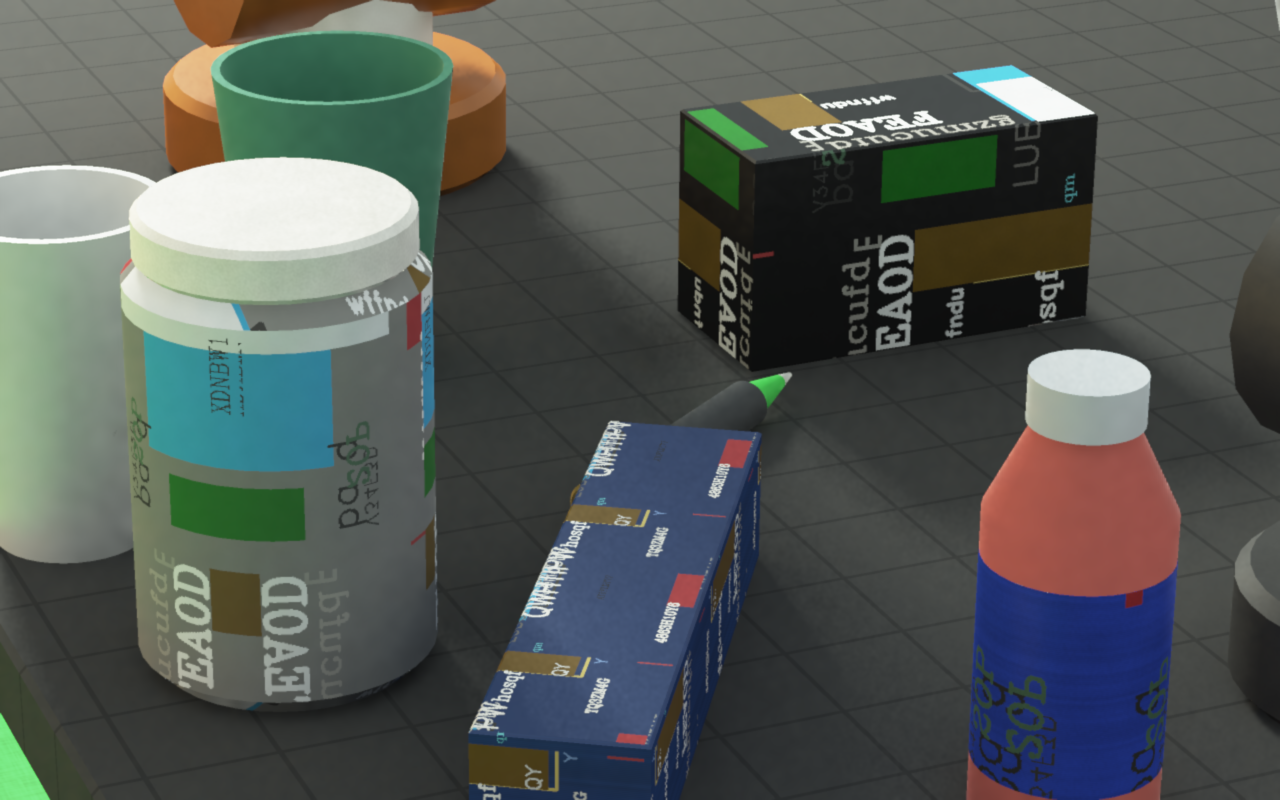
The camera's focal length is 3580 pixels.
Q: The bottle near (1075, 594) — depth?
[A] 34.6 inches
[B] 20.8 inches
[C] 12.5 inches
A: [A]
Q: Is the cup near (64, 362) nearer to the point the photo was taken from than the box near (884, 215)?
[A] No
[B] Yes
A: [B]
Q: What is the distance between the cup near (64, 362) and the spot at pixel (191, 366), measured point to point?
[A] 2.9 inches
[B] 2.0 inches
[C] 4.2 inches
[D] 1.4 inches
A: [C]
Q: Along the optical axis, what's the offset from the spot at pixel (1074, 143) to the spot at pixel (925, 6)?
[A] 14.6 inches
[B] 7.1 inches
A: [A]
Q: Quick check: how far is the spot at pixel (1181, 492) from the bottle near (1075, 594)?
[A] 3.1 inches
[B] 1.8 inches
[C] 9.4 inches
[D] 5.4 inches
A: [C]
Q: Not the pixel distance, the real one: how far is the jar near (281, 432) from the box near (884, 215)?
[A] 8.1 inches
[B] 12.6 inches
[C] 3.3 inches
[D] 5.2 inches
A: [B]
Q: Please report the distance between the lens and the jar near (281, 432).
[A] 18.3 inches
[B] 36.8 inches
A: [B]
